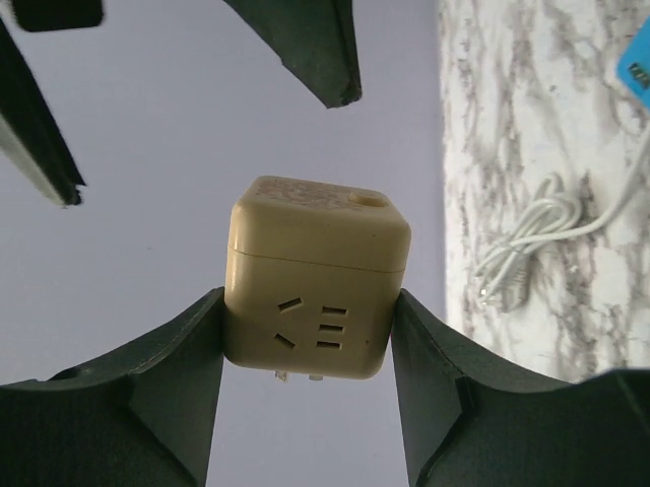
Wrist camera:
Does the camera see the spot at pixel [455, 335] at a greater distance than the spot at pixel [124, 71]?
No.
What is the distance between the camera and the spot at pixel [220, 461]? (in millimeters) No need to be exact.
Roughly 634 mm.
Depth-wise, which is further back, the spot at pixel [16, 91] or the spot at pixel [197, 307]?
The spot at pixel [197, 307].
